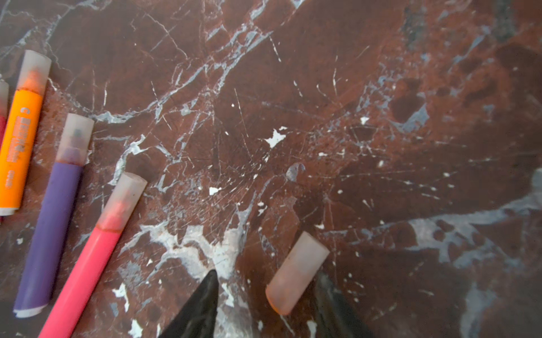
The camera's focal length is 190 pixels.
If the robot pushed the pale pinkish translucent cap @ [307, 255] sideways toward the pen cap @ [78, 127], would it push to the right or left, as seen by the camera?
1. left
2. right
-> 1. left
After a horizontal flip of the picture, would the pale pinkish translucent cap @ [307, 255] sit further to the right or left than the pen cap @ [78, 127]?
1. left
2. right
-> 1. left
